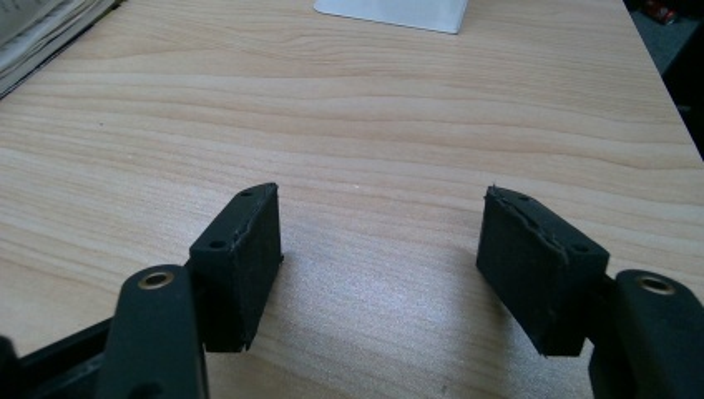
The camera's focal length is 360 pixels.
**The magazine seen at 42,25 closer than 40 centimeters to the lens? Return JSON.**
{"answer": true}

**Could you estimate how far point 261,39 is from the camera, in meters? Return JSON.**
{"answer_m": 0.187}

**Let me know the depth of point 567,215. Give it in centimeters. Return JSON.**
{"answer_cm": 11.8}

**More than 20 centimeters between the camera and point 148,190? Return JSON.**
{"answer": false}

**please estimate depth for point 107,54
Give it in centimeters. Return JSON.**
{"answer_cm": 17.5}

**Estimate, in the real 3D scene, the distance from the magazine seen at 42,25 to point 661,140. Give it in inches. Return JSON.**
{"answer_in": 11.1}

